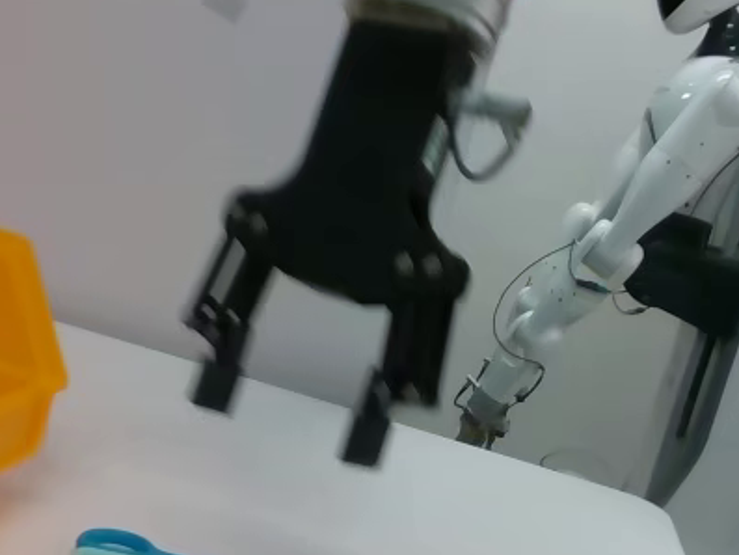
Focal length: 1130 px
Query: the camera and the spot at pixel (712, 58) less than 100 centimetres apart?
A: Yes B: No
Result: B
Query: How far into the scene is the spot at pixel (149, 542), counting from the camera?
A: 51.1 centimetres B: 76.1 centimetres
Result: A
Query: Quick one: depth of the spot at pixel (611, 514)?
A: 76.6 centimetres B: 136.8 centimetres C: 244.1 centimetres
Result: A
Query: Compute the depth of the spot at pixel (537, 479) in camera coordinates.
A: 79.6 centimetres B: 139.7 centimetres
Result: A
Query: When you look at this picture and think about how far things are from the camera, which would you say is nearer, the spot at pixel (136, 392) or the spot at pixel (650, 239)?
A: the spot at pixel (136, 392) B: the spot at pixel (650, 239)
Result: A
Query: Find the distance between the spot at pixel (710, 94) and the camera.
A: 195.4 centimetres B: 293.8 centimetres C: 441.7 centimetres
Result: A
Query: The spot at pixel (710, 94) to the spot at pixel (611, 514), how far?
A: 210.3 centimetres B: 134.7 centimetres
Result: B
